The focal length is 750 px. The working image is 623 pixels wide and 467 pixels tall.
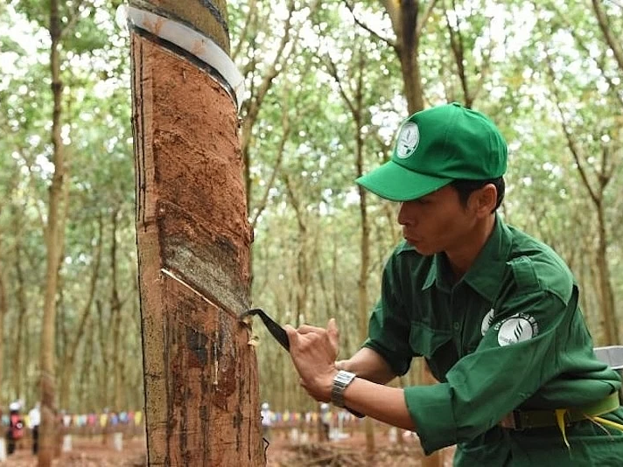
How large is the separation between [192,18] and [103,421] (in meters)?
16.1

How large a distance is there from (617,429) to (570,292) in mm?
394

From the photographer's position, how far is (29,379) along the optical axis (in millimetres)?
29687

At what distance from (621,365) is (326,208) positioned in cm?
1747

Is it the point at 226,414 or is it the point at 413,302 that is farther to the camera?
the point at 413,302

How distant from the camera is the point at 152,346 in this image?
1.44m

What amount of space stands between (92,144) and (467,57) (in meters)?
7.73

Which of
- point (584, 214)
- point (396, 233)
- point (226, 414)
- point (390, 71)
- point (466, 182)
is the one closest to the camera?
point (226, 414)

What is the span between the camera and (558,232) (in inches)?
860

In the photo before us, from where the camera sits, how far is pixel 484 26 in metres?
9.86

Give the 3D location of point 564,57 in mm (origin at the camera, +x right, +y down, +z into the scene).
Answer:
(4196, -2921, 12316)

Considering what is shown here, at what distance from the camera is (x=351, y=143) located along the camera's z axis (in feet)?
50.9

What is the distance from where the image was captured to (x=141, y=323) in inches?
57.6

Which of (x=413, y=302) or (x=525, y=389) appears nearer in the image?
(x=525, y=389)

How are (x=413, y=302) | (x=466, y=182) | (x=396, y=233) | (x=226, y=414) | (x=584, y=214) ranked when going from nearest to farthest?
1. (x=226, y=414)
2. (x=466, y=182)
3. (x=413, y=302)
4. (x=396, y=233)
5. (x=584, y=214)

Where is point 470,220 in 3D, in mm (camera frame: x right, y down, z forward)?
(381, -30, 1785)

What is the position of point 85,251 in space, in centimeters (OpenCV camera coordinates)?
(-589, 47, 1957)

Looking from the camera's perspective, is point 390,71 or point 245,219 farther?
point 390,71

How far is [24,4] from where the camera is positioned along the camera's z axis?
843 cm

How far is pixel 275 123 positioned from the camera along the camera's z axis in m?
13.0

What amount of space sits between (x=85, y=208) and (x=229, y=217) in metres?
15.3

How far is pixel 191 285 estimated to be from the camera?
1460 millimetres

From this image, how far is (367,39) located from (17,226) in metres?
9.15
